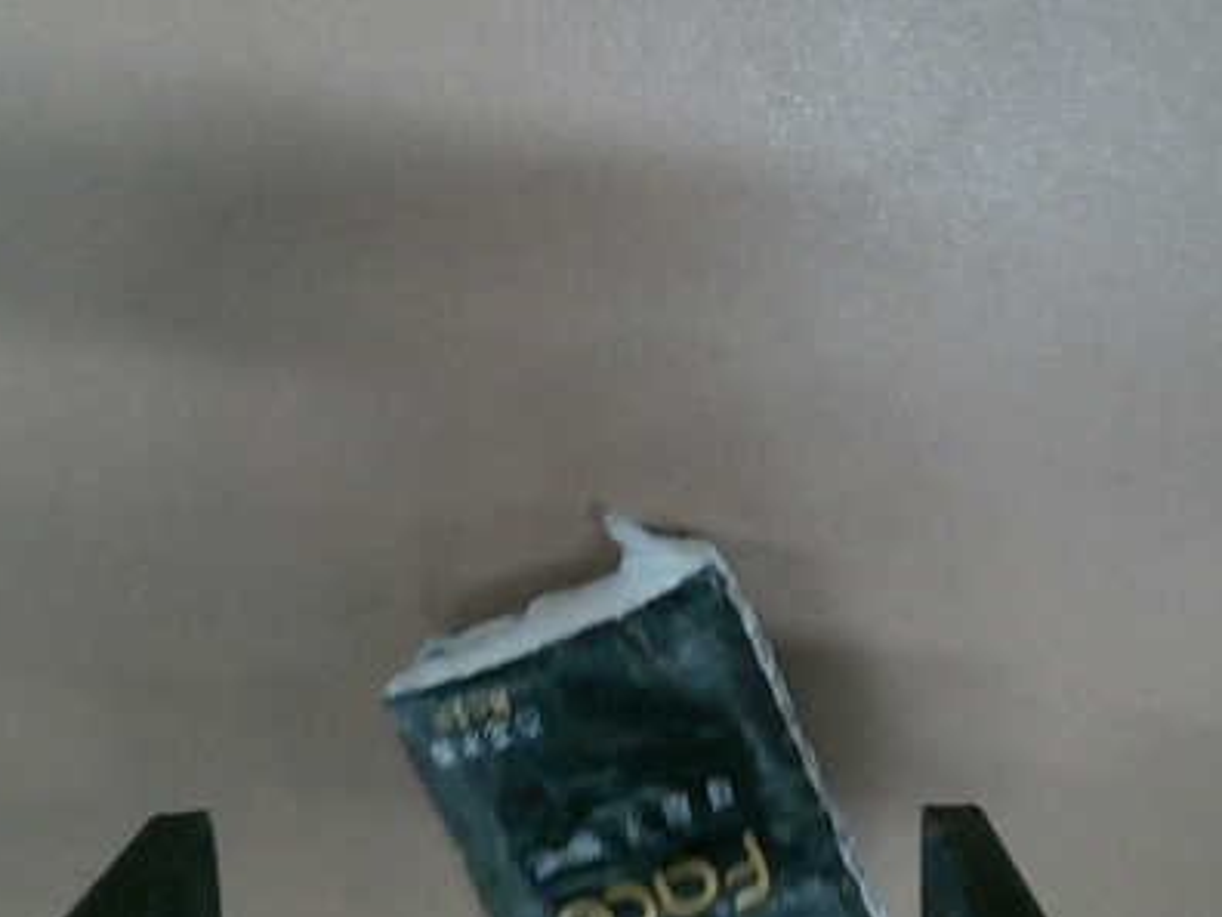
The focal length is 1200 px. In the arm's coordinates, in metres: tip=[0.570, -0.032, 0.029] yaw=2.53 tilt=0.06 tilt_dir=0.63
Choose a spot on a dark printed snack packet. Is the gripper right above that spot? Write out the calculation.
Dark printed snack packet: pixel (612, 754)
Going straight down, the gripper lands at: (570, 831)
Gap right in the picture: about 0.006 m
Gap up in the picture: about 0.011 m
Picture right, in the arm's axes = (cos(yaw), sin(yaw)) = (cos(2.53), sin(2.53)) = (-0.819, 0.574)
Picture up, in the arm's axes = (-sin(yaw), cos(yaw)) = (-0.574, -0.819)
Move = gap right * picture right + gap up * picture up = 0.006 * (-0.819, 0.574) + 0.011 * (-0.574, -0.819) = (-0.011, -0.006) m
Target = tip + move = (0.570, -0.032) + (-0.011, -0.006) = (0.559, -0.038) m
Distance to move = sqrt((-0.011)^2 + (-0.006)^2) = 0.013 m
Lined up (within 0.02 m)? 0.013 < 0.02, so yes
